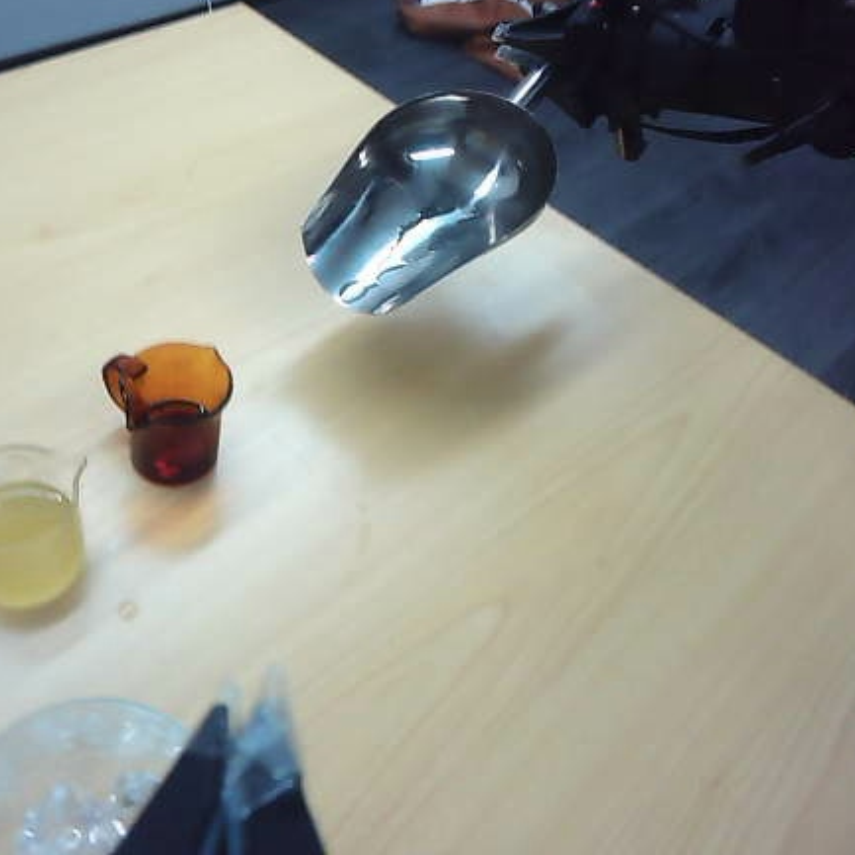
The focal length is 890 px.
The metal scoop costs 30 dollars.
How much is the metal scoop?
30 dollars
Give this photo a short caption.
Robot holding a metal scoop over a table
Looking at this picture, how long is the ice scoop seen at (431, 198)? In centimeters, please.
around 16.7 cm
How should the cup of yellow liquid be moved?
Keep it upright and move it slowly so that it doesn't spill.
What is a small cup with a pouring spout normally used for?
It is used for holding and pouring small amounts of liquid.
